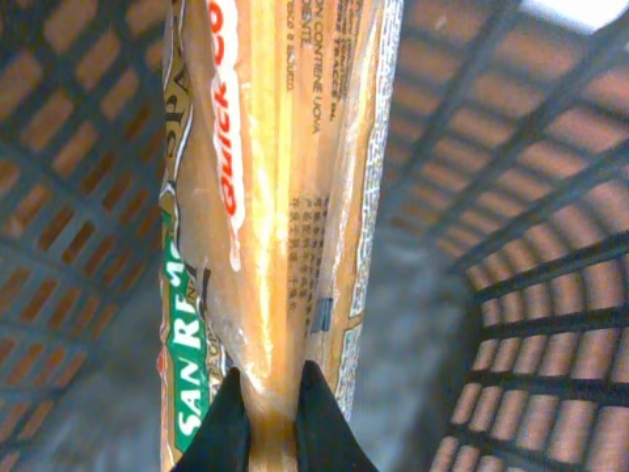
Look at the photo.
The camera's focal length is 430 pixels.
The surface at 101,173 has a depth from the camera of 21.9 centimetres.
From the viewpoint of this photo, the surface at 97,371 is 28.7 centimetres away.
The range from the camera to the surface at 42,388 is 25.4 centimetres.
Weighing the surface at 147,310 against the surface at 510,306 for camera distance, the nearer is the surface at 510,306.
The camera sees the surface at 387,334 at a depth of 31.1 centimetres.
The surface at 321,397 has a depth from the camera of 7.8 centimetres.
